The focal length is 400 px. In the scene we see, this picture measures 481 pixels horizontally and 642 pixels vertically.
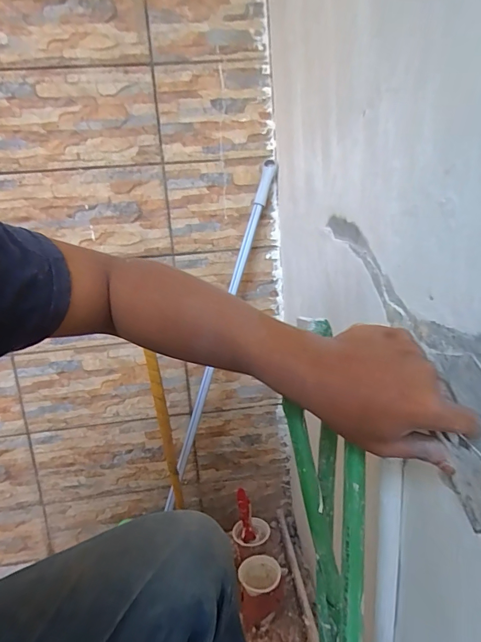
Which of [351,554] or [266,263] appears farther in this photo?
[266,263]

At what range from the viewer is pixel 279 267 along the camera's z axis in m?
0.987

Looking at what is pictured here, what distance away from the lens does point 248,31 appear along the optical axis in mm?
874

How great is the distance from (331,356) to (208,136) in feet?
2.515

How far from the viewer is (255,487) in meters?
1.099

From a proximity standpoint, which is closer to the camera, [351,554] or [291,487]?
[351,554]

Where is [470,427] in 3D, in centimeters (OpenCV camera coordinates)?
(15.4, 7.1, 26.6)

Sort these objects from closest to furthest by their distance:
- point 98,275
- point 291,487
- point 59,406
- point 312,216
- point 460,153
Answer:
point 460,153, point 98,275, point 312,216, point 59,406, point 291,487

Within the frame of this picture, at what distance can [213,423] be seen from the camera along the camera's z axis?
1050 millimetres

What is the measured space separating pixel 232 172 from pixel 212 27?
0.300 metres

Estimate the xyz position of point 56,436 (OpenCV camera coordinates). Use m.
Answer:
(-0.466, 0.294, 1.008)

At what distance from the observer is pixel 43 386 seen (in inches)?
38.43

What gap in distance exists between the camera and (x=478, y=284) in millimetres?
277

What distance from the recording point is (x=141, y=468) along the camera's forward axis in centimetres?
105.6

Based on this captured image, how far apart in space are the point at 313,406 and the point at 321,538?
143mm

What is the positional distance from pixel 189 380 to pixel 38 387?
1.203 feet

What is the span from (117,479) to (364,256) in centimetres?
90.3

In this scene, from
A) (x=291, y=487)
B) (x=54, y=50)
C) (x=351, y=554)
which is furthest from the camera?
(x=291, y=487)

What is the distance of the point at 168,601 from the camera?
374mm

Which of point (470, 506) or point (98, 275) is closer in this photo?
point (470, 506)

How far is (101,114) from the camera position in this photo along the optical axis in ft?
2.887

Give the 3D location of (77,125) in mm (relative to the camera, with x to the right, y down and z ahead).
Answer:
(-361, -430, 877)

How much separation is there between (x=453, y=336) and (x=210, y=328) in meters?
0.192
